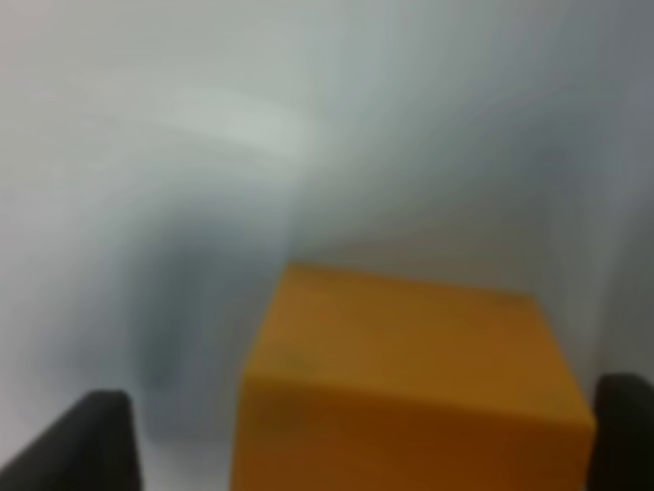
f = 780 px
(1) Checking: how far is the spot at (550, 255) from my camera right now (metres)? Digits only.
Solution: 0.118
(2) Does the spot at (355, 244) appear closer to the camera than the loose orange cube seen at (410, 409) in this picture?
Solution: no
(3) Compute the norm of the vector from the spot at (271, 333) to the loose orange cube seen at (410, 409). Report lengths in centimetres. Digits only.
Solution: 2.1
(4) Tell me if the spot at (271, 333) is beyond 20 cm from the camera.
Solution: no
